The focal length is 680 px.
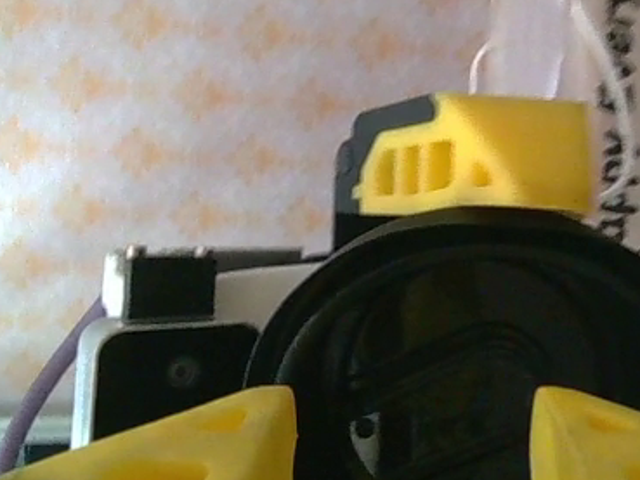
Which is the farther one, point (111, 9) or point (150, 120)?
point (150, 120)

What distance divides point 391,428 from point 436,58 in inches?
25.94

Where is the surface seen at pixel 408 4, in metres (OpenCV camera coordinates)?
(0.096, -0.259, 0.720)

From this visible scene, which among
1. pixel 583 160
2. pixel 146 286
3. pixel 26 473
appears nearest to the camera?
pixel 26 473

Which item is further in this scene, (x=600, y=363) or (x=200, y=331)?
(x=200, y=331)

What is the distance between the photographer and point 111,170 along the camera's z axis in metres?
0.772

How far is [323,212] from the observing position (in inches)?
32.06

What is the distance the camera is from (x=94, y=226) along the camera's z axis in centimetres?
79.7

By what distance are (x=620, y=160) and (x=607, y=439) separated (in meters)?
0.248

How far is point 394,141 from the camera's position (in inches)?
6.13

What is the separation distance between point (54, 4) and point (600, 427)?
0.733 m

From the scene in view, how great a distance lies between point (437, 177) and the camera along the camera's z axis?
14.2 centimetres

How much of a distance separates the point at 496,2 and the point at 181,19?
0.398 meters

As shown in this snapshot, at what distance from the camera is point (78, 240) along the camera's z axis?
31.58 inches

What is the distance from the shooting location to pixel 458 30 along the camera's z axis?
0.736 metres

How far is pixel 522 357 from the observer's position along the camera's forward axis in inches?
5.59

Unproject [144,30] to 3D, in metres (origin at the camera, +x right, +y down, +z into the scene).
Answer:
(-0.181, -0.218, 0.712)

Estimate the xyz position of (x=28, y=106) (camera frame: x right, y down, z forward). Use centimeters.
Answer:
(-30.0, -14.0, 73.7)

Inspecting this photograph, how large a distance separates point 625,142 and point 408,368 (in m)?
0.201

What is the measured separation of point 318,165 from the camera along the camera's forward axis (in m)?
0.789

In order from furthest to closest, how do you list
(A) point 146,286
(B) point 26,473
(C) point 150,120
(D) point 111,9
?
(C) point 150,120 → (D) point 111,9 → (A) point 146,286 → (B) point 26,473

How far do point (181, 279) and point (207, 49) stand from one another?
590mm

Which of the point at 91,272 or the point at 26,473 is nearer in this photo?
the point at 26,473
